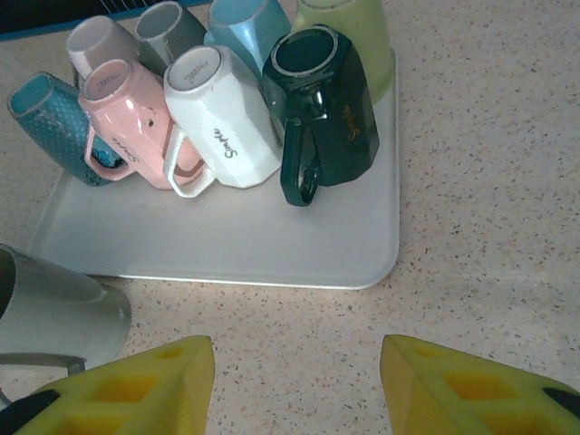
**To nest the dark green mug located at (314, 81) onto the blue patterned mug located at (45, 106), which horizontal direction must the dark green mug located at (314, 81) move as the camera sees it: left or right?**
left

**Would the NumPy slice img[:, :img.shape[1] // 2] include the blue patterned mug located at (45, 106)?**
yes

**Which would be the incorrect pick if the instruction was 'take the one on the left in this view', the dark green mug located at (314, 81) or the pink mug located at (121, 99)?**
the dark green mug

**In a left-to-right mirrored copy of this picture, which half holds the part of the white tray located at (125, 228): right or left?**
right

